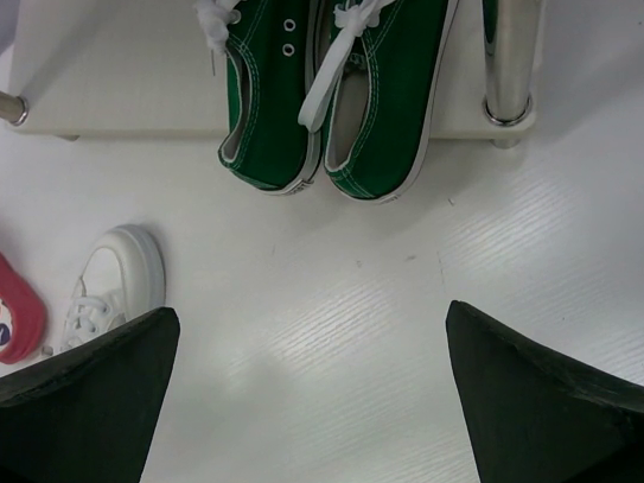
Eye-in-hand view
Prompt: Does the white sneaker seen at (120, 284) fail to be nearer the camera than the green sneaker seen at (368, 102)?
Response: yes

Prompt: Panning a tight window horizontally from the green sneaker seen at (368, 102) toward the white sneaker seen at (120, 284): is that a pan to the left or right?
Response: left

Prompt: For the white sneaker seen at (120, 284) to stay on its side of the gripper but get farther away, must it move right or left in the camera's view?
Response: left

